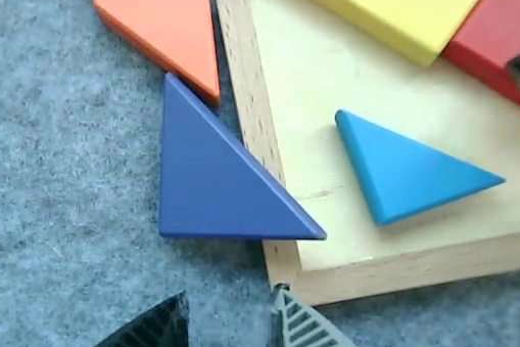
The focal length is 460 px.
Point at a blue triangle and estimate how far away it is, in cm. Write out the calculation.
Pixel: (407, 178)
Edges: (388, 223), (422, 143)
Size in the image = √((422 - 388)² + (223 - 143)²) = 87 px
Physical size ≈ 2.3 cm
Depth = focal length × physical size / size in the image = 460 × 2.3 / 87 = 12.2 cm
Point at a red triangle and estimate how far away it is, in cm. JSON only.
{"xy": [169, 25], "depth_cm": 13.4}
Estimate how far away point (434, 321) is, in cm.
12.9
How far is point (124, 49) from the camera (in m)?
0.146
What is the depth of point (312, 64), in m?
0.138
